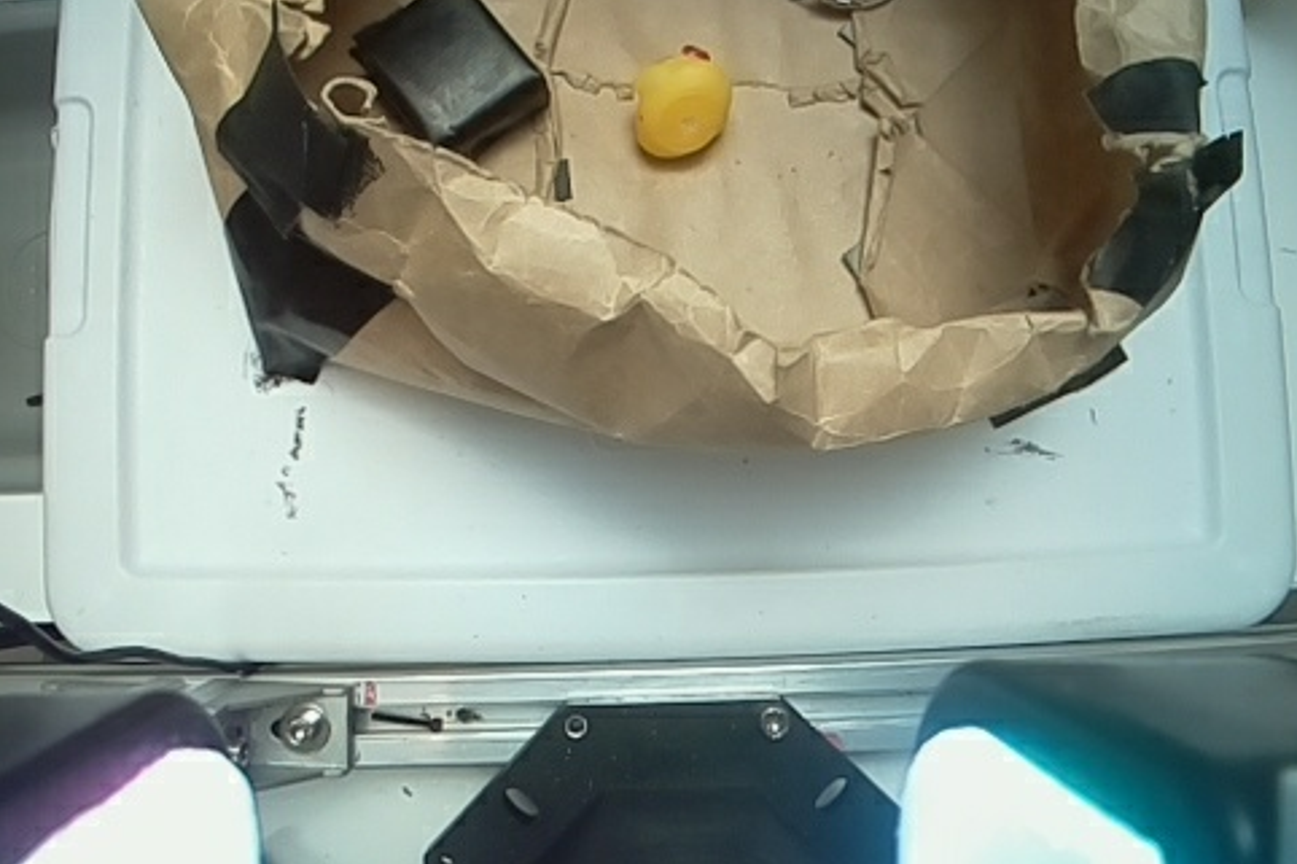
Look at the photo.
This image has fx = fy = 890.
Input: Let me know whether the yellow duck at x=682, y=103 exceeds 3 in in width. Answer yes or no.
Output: no
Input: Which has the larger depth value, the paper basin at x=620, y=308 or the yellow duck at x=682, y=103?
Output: yellow duck
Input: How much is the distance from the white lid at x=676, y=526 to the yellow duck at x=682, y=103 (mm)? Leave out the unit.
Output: 133
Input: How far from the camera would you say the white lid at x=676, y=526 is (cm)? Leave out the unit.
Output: 28.4
